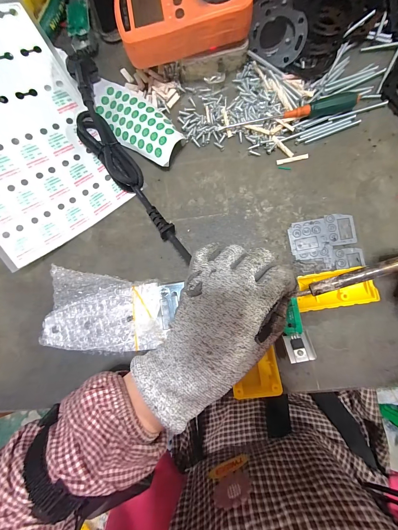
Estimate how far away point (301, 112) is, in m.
0.25
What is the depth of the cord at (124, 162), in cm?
26.6
